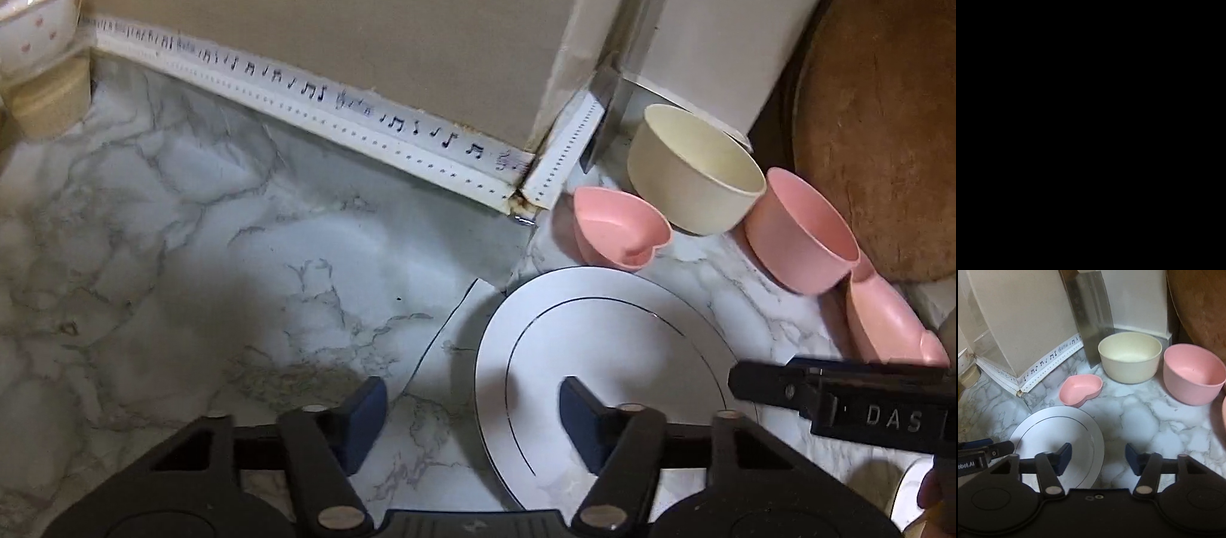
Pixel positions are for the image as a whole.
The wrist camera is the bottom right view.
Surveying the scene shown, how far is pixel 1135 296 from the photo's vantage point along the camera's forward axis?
24.0 centimetres

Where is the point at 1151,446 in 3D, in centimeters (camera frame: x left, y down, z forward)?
(-7.9, 5.6, 18.8)

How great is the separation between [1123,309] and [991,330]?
25.7cm

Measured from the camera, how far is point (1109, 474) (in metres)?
0.18

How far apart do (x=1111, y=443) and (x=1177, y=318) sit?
11.25 inches

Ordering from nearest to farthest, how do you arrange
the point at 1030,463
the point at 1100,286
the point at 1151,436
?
the point at 1030,463, the point at 1151,436, the point at 1100,286

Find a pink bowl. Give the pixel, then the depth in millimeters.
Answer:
[1193, 375], 242 millimeters

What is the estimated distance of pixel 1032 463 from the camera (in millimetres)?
83

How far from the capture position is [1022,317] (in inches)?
7.29

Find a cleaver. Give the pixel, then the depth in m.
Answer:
(1090, 317), 0.263 m

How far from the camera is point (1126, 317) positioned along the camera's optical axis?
0.29 metres

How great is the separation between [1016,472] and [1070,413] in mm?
173

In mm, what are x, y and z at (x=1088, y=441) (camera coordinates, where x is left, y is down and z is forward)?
(5, 53, 212)

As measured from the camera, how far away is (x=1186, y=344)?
0.740ft

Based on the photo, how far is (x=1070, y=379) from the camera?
283mm

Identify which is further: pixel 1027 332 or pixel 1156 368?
pixel 1156 368

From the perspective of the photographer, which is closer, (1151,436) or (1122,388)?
(1151,436)

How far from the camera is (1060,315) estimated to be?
236 millimetres

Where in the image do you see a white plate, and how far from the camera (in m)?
(1053, 426), 0.239 m

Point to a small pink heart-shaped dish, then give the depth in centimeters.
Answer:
(1080, 389), 27.8 centimeters

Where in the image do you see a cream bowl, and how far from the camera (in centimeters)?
(1129, 357), 31.2 centimeters

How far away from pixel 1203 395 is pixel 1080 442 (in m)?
0.19
